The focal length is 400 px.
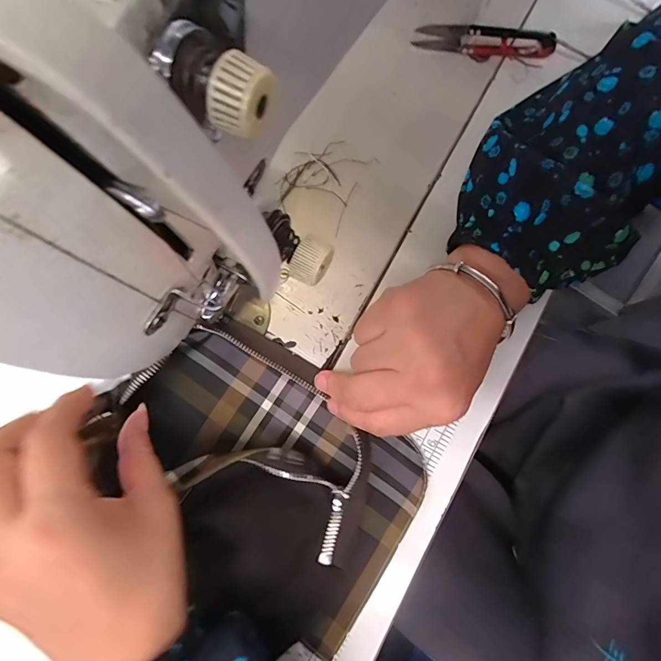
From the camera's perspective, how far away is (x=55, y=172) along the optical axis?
8.4 centimetres

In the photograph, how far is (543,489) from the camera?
383 mm

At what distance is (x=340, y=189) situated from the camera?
30.7 cm

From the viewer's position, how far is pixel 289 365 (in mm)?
283

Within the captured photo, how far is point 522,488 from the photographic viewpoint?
0.401m

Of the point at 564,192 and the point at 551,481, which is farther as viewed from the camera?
the point at 551,481

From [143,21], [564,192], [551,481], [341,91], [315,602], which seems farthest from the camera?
[551,481]

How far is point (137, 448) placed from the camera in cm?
22.8

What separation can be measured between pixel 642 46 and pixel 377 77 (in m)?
0.169

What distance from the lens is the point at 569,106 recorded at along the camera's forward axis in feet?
0.811

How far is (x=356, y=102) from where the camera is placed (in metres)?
0.316

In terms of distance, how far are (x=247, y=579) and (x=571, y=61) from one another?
44.0cm

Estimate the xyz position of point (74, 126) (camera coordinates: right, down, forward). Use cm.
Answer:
(-5.3, -4.2, 8.3)

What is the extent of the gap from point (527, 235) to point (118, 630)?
28.2 centimetres

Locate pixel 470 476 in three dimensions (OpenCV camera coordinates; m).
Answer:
(0.143, 0.149, 0.410)

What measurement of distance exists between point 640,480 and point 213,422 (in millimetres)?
300

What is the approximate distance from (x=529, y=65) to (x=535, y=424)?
0.324 meters

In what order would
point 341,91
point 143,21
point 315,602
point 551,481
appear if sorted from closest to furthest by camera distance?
1. point 143,21
2. point 315,602
3. point 341,91
4. point 551,481

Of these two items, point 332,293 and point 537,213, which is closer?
point 537,213

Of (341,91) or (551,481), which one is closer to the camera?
(341,91)

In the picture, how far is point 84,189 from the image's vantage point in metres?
0.089

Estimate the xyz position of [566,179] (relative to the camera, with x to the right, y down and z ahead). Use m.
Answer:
(0.126, -0.080, 0.214)

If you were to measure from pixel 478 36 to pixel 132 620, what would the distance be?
0.424 metres
